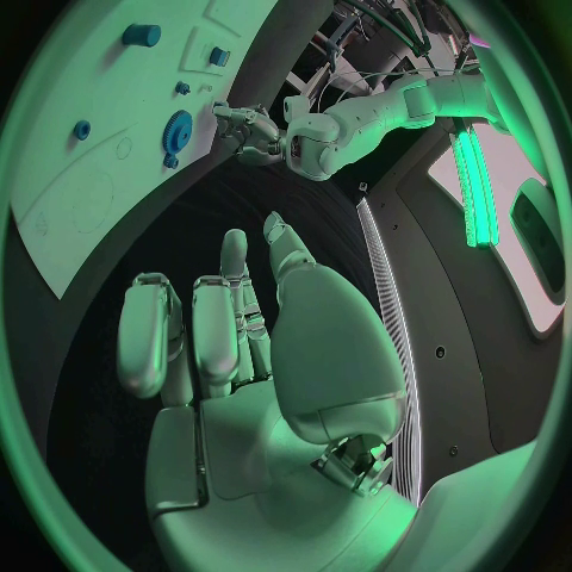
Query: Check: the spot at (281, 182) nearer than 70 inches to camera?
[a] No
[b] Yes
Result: b
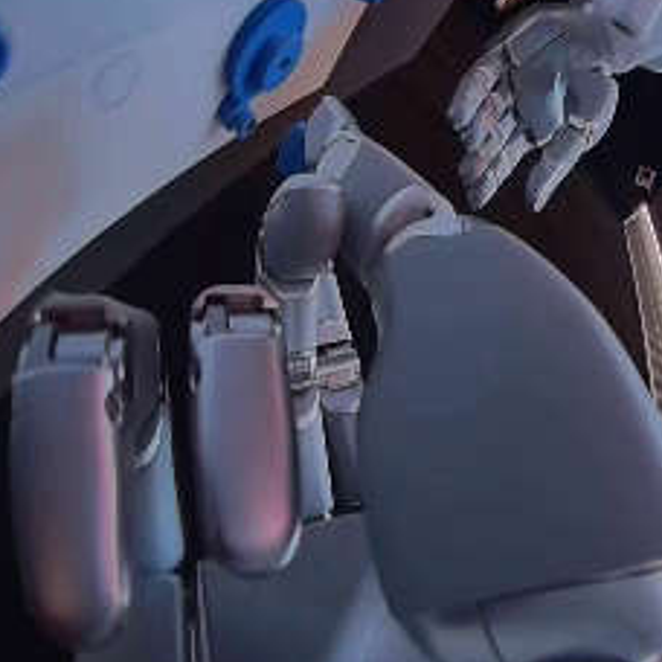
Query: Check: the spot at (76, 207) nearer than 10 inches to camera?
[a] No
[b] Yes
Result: b
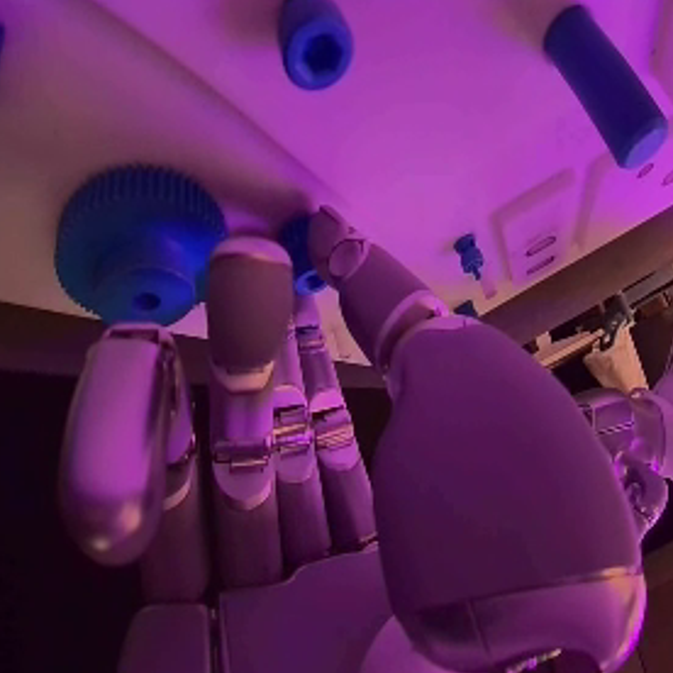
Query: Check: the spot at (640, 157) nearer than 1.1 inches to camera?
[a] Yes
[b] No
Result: b
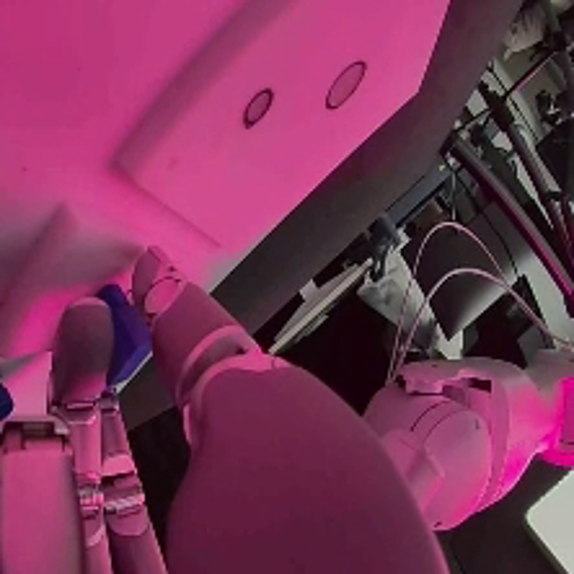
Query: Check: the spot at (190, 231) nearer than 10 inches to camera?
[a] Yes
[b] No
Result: a
